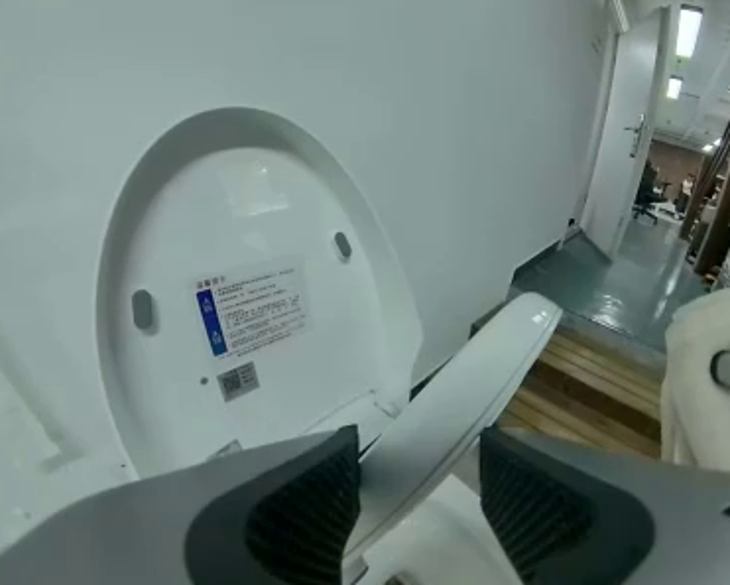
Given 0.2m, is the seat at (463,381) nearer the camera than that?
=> yes
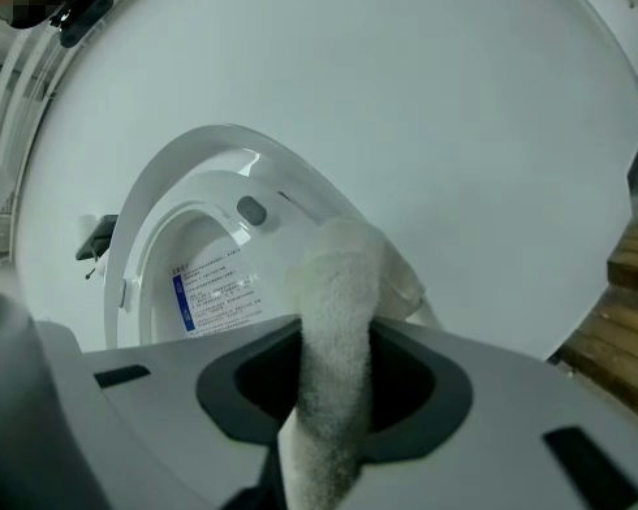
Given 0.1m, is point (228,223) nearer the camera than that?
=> no
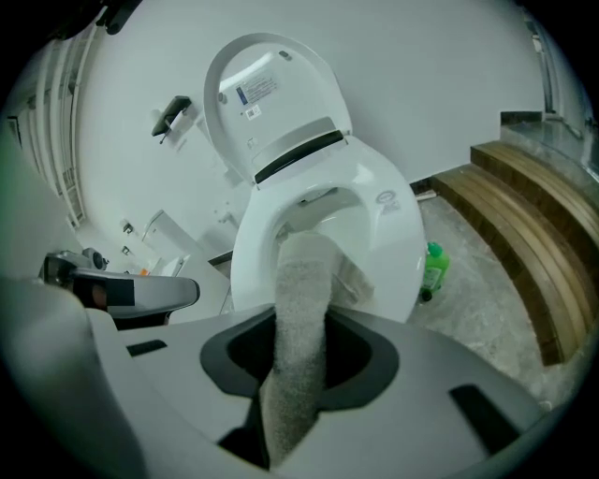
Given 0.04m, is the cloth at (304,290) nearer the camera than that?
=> no
